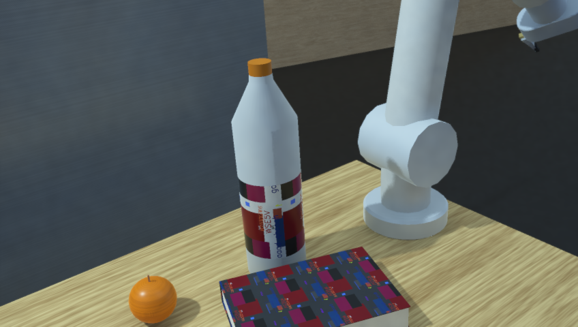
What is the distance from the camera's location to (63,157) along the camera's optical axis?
111.9 centimetres

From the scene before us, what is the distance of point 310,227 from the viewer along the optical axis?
0.95 meters

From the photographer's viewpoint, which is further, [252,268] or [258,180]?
[252,268]

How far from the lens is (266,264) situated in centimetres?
81.5

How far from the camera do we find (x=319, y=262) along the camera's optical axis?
2.632 ft

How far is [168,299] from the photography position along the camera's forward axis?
29.23 inches

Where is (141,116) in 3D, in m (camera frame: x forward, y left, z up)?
(1.192, 0.305, 0.098)

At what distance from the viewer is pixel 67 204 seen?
3.786ft

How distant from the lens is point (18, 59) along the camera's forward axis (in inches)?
39.96

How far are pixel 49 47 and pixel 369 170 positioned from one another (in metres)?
0.64

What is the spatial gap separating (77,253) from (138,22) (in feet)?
1.61

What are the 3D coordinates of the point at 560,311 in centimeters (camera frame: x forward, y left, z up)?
(73.2, -34.5, -18.8)

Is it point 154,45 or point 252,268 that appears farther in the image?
point 154,45

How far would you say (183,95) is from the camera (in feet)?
4.06

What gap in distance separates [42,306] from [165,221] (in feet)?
1.67

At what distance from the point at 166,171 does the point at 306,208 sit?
0.40 meters

